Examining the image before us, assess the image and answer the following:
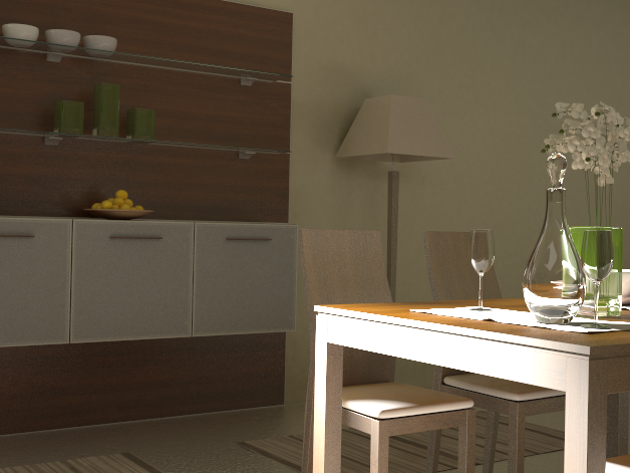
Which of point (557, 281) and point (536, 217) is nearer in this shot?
point (557, 281)

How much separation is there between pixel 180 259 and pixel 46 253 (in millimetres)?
659

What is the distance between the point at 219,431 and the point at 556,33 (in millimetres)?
3842

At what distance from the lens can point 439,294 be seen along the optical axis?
340cm

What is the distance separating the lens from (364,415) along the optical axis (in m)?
2.79

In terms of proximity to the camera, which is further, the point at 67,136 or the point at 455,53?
the point at 455,53

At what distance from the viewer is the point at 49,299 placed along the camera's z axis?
4004 mm

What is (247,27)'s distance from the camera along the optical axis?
4.94 m

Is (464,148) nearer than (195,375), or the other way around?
(195,375)

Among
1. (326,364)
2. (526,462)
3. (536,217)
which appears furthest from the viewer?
(536,217)

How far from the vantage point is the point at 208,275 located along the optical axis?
4.45 metres

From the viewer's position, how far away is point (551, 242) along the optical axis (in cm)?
220

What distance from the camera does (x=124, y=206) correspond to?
4.23 metres

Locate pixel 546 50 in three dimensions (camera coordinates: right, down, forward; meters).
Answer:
(1.66, -1.33, 6.36)

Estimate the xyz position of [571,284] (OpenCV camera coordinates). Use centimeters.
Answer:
(62, 12, 217)

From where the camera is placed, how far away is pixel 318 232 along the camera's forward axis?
3152mm

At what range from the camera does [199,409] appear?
15.8ft

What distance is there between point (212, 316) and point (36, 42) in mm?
1551

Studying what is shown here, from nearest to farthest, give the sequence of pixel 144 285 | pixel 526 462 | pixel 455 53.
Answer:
pixel 526 462, pixel 144 285, pixel 455 53

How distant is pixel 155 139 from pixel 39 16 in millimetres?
830

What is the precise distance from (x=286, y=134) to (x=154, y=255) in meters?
1.22

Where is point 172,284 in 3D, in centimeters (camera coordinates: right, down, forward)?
(-70, 23, 434)

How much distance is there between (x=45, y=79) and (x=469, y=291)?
2.30m
